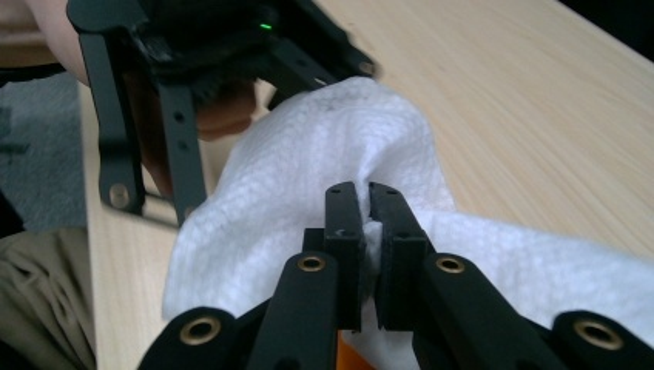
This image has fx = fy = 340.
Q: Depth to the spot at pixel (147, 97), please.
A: 11.9cm
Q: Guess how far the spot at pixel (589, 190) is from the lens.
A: 27.8cm
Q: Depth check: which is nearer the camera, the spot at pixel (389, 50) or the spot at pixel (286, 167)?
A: the spot at pixel (286, 167)
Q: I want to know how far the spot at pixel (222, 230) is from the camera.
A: 9.1cm
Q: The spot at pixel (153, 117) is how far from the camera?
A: 12.2cm
